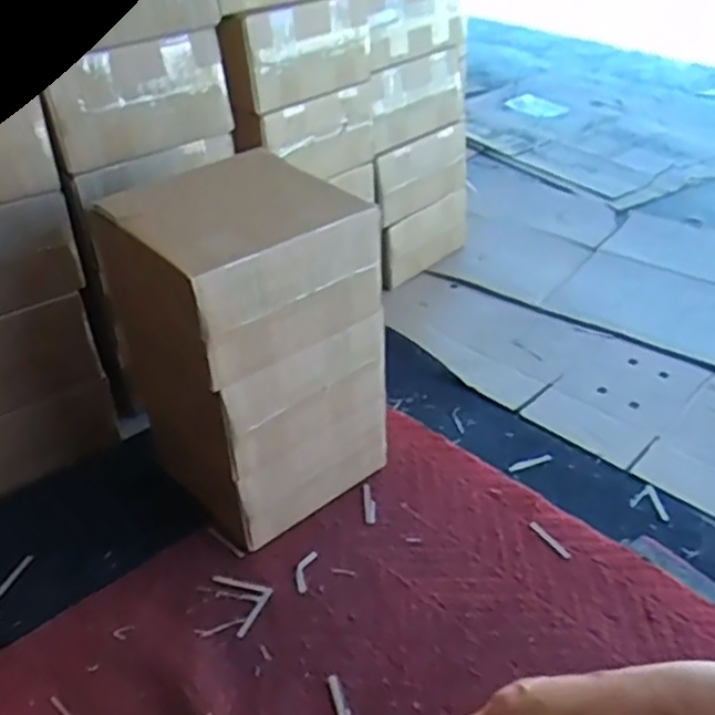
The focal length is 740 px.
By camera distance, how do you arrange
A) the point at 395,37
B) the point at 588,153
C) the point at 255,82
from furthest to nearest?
1. the point at 588,153
2. the point at 395,37
3. the point at 255,82

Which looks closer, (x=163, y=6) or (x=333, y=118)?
(x=163, y=6)

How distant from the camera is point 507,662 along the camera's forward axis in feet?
2.866

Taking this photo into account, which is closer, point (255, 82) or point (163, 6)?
point (163, 6)

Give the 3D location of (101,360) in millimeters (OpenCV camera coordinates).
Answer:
(-405, 4, 1175)

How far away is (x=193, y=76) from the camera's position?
1.108 m

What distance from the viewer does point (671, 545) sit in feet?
3.322

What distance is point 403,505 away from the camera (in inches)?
42.41

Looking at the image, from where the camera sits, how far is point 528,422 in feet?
4.120

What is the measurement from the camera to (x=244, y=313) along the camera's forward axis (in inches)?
31.63

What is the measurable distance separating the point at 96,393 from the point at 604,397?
0.848m

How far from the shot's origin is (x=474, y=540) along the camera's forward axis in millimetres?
1004

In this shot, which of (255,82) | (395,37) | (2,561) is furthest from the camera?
(395,37)

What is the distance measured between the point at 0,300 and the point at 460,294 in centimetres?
89.9

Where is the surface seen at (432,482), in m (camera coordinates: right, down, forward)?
(0.112, 0.187, 1.116)

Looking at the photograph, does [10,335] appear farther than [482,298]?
No

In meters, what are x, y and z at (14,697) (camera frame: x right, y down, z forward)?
(-0.397, 0.394, 0.860)

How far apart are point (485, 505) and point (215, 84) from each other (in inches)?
29.34

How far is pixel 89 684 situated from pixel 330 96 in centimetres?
102.4

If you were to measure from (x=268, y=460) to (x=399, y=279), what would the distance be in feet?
2.792

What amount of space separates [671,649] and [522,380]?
1.792 feet

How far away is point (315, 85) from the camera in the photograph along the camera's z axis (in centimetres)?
131.2

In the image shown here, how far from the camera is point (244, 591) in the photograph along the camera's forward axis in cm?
96.2
